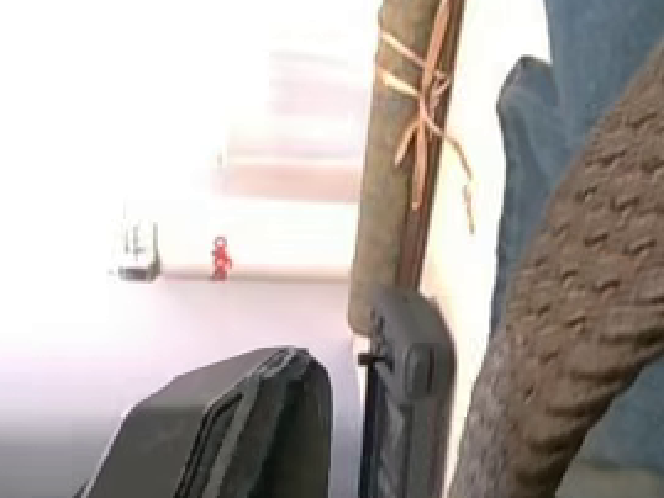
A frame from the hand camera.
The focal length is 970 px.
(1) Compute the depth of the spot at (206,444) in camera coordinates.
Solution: Approximately 7.3 cm
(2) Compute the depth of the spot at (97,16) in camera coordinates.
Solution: Approximately 71.4 cm
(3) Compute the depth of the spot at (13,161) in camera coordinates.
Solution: Approximately 80.0 cm
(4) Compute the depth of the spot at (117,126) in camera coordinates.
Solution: Approximately 77.4 cm
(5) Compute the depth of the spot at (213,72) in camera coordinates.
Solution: Approximately 67.5 cm
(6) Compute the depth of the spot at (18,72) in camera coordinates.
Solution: Approximately 74.8 cm
